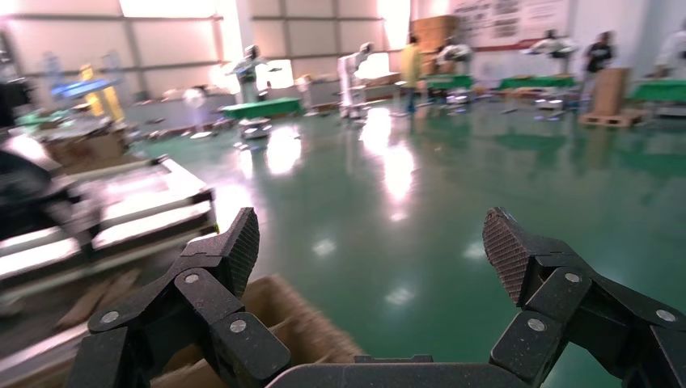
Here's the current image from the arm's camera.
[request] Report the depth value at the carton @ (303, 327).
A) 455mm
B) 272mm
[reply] A
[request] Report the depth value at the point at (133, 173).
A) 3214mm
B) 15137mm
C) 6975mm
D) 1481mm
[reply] D
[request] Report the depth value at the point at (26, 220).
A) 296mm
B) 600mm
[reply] A
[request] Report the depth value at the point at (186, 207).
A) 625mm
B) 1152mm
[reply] B
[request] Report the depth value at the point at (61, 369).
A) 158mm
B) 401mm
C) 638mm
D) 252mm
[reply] B
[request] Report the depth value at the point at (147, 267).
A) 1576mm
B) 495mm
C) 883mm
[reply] A
